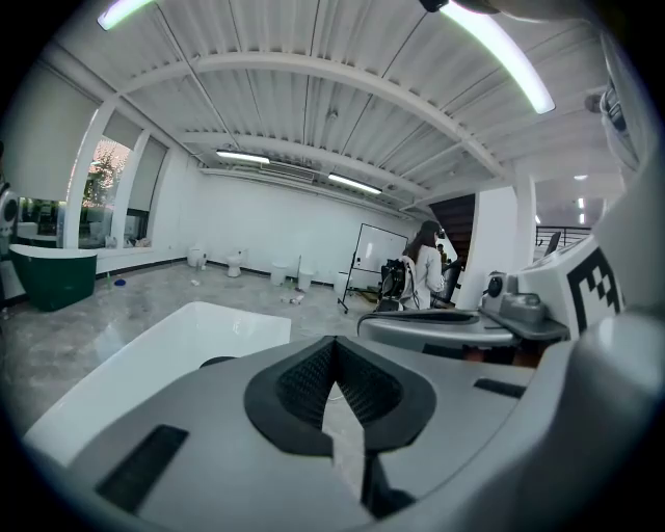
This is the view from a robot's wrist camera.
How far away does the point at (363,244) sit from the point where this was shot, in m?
3.015
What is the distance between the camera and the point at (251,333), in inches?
38.0
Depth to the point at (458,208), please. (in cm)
281.1
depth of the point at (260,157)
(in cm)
250.8
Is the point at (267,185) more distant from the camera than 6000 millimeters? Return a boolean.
False
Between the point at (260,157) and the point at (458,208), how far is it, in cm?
424.5
